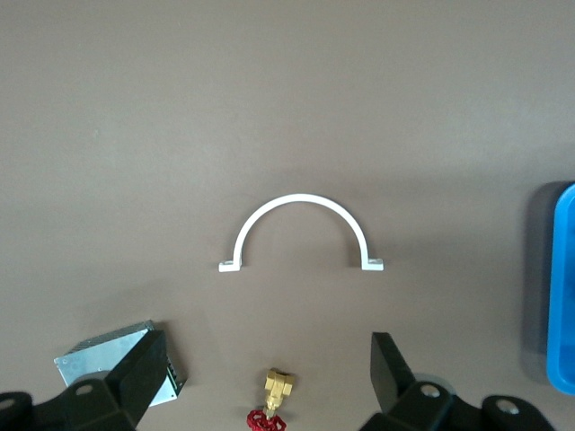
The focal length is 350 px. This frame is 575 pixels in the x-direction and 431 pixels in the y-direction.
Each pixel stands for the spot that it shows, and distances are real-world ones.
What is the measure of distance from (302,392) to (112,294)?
283 millimetres

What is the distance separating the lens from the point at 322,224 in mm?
433

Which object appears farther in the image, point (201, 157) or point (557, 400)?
point (557, 400)

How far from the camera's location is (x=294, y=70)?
40.8 centimetres

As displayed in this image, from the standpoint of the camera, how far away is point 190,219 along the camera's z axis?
0.44 m

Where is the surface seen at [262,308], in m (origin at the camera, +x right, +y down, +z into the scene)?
(-0.036, 0.116, 0.452)

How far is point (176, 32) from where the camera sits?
15.93 inches

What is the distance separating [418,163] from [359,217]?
0.312 ft

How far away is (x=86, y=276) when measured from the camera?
17.75 inches

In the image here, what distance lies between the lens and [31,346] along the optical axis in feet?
1.53

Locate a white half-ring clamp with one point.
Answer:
(300, 198)

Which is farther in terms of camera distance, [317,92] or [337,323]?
[337,323]

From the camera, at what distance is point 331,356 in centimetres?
45.8

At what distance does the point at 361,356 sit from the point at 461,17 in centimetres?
42.8

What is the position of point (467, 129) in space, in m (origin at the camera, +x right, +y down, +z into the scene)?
(0.211, -0.107, 0.412)

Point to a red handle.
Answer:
[260, 421]

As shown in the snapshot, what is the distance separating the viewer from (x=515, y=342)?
17.64 inches

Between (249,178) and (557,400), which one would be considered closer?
(249,178)

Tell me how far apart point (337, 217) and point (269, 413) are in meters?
0.27

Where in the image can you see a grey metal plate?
(112, 356)
